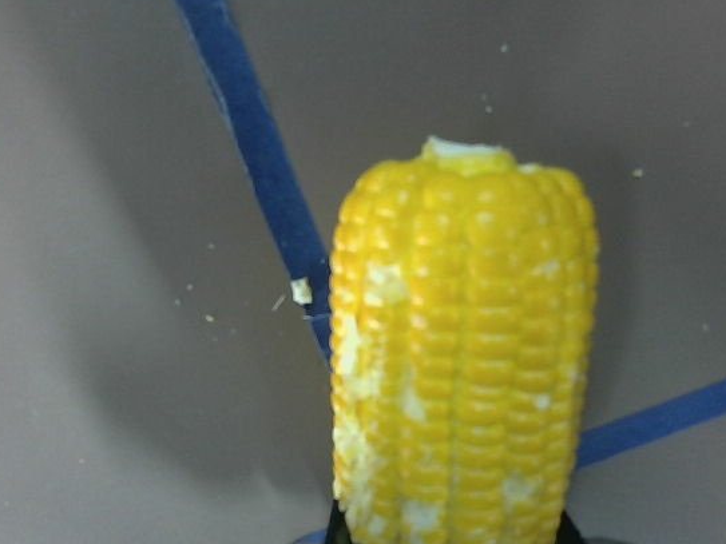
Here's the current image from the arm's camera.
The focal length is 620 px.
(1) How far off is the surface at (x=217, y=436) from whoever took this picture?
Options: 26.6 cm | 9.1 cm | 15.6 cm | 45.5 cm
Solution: 15.6 cm
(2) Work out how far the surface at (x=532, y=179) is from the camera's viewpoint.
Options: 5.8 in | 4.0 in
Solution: 4.0 in
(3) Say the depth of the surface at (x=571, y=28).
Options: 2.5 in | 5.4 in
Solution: 5.4 in
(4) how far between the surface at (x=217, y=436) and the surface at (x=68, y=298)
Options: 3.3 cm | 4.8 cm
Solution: 4.8 cm
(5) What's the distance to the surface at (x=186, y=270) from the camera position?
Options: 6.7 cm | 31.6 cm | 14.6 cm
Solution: 14.6 cm
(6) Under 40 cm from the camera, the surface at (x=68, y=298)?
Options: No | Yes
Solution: Yes
